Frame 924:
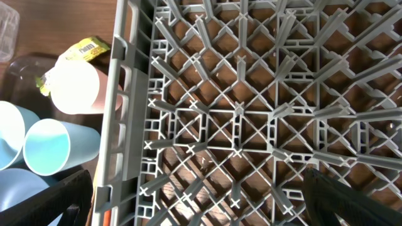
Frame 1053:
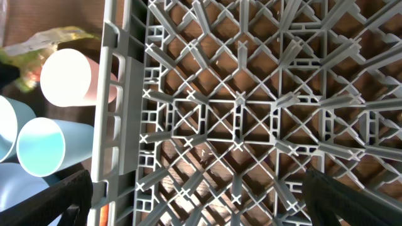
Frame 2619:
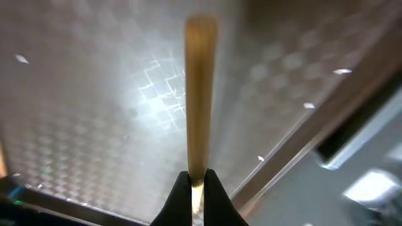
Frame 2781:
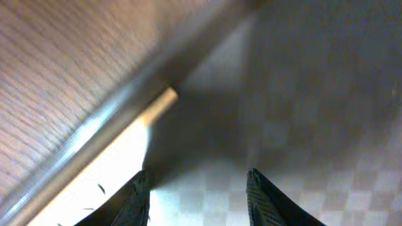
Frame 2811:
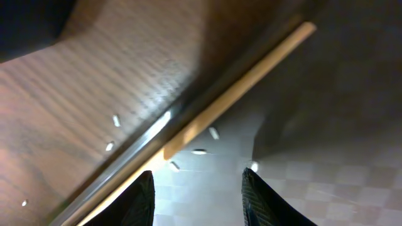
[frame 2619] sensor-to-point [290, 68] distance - 14.8 centimetres
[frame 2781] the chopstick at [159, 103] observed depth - 8.8 centimetres
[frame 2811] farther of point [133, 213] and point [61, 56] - point [61, 56]
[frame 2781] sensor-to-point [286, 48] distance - 8.7 centimetres
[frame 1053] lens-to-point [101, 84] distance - 23.6 centimetres
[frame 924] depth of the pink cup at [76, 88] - 28.1 centimetres
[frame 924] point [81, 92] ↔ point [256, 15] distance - 28.5 centimetres
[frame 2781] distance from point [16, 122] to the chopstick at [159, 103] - 6.7 centimetres
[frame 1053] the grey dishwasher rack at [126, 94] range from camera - 27.7 centimetres
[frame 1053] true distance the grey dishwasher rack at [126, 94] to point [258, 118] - 18.5 centimetres
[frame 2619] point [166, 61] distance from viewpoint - 15.5 centimetres
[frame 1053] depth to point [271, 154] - 28.0 centimetres
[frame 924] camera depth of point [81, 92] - 27.8 centimetres
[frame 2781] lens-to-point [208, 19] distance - 8.3 centimetres
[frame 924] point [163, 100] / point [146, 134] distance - 6.2 centimetres
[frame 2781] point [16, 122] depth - 9.2 centimetres
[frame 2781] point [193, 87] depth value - 8.9 centimetres
